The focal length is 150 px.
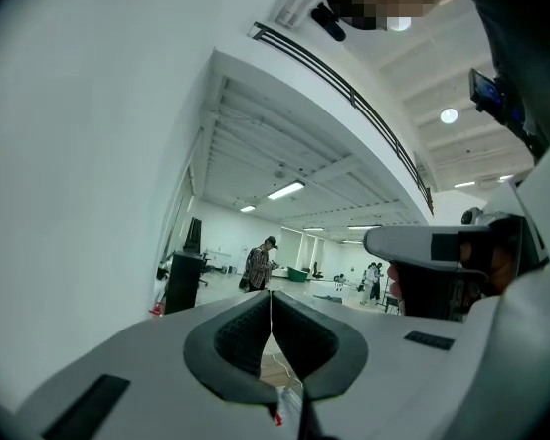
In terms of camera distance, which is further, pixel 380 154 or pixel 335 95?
pixel 380 154

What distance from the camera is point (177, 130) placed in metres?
0.93

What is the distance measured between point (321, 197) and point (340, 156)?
5.468ft

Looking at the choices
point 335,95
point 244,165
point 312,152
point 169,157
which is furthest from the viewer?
point 244,165

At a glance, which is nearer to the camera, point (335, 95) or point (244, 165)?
point (335, 95)

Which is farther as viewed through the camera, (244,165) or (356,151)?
(244,165)

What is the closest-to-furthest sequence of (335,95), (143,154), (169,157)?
(143,154) → (169,157) → (335,95)

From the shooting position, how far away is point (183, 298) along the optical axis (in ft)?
5.69

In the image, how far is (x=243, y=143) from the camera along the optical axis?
221.8 centimetres

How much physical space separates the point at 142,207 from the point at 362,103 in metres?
3.15

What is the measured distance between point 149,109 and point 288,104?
3.612 ft

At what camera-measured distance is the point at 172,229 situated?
10.239ft

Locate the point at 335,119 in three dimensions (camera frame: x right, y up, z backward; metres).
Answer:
(0.568, 0.926, -1.199)

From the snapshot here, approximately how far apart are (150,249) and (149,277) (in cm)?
36.9

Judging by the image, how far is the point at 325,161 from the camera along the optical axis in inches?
88.76

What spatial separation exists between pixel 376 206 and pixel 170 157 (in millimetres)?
4043

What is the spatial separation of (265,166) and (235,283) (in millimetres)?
3807

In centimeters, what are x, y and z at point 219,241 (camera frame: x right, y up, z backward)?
(-216.6, -83.7, -560.5)

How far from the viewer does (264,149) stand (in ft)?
7.51

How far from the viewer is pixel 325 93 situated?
1150mm

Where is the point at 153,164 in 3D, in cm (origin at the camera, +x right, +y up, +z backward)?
(-76.4, 35.2, -76.1)

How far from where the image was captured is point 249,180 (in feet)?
11.84

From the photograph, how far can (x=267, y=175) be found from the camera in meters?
3.17
